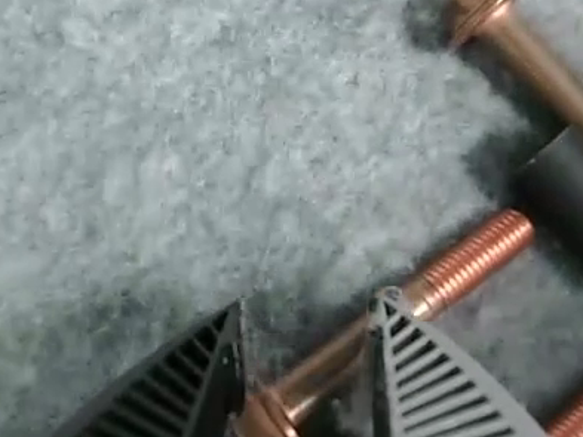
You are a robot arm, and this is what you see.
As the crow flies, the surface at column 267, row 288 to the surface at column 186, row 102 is 46 mm.
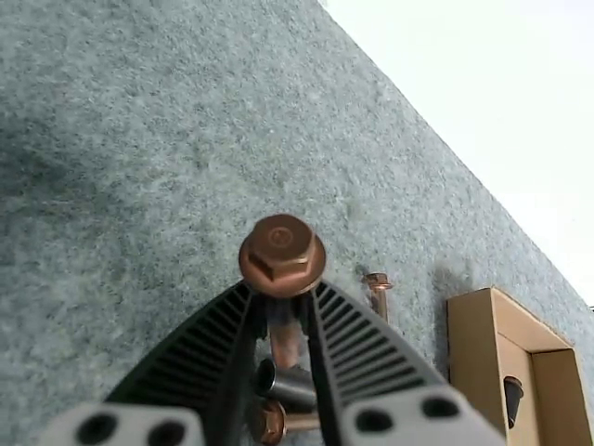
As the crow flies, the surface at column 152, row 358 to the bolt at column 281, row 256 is 39 mm.
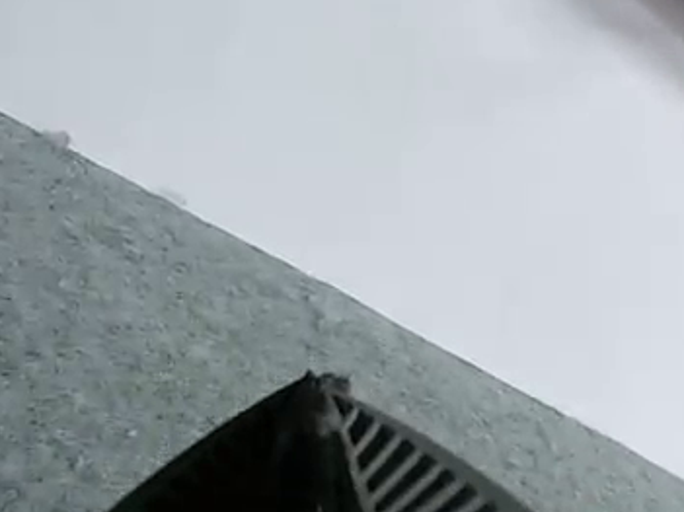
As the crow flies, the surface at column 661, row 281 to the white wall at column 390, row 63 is 212 mm.
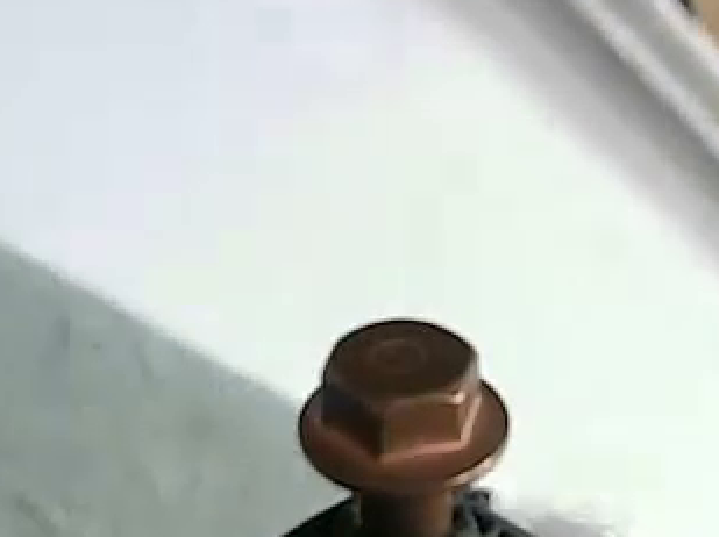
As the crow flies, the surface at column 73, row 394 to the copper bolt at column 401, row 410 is 310 mm.
